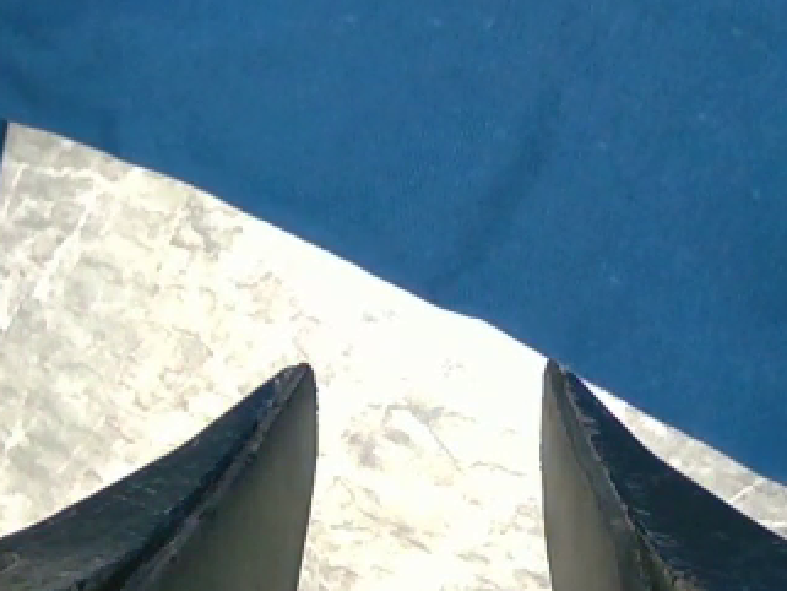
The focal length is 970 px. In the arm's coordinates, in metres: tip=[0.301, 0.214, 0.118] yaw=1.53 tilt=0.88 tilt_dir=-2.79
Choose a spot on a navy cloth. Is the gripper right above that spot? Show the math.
Navy cloth: at (751, 47)
Spot straight below the gripper: (617, 318)
Error right in the image ≈ 0.031 m
Error up in the image ≈ 0.065 m
Image right, in the arm's axes = (cos(yaw), sin(yaw)) = (cos(1.53), sin(1.53)) = (0.041, 0.999)
Image up, in the arm's axes = (-sin(yaw), cos(yaw)) = (-0.999, 0.041)
Move = error right · image right + error up · image up = 0.031 · (0.041, 0.999) + 0.065 · (-0.999, 0.041) = (-0.064, 0.034) m
Goal = tip + move = (0.301, 0.214) + (-0.064, 0.034) = (0.237, 0.248) m
Length of the move = √((-0.064)² + 0.034²) = 0.072 m
Lined up (within 0.02 m)? 0.072 ≥ 0.02, so no
